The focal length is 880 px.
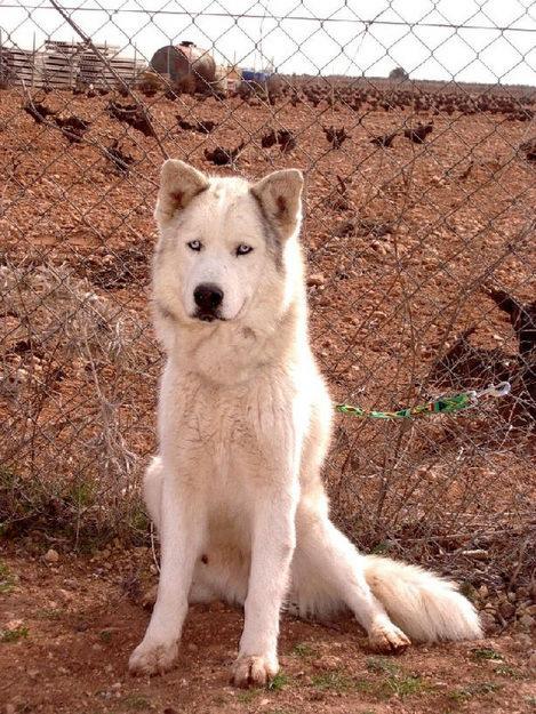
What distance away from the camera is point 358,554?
11.5 feet

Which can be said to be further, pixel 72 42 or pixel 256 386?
pixel 72 42

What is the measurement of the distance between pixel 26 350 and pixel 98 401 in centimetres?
93

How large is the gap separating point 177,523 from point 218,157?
15.4ft

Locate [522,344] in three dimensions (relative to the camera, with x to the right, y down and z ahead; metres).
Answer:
(1.74, -0.09, 6.04)

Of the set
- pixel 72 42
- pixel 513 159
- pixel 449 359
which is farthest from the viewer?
pixel 449 359

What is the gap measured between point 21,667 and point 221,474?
92cm

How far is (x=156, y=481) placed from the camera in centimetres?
344

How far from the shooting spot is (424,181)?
34.8 feet

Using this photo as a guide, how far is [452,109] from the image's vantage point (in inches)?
643

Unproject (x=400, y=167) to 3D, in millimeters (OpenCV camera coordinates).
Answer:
(596, -852, 3963)

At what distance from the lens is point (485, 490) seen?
423 cm

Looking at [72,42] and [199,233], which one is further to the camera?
[72,42]

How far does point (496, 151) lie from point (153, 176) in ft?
24.2

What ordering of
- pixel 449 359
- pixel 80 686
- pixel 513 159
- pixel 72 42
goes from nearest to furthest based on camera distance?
pixel 80 686
pixel 513 159
pixel 72 42
pixel 449 359

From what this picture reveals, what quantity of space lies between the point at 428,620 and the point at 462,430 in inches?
49.2

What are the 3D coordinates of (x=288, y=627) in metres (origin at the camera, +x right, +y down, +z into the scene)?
(0.08, 1.04, 3.39)

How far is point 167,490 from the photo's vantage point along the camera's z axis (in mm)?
3160

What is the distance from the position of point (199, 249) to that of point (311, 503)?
1.08m

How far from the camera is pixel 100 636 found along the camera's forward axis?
10.6ft

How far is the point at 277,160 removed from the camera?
20.9 feet

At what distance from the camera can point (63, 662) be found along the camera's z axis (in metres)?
3.03

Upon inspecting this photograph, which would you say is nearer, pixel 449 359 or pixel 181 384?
pixel 181 384
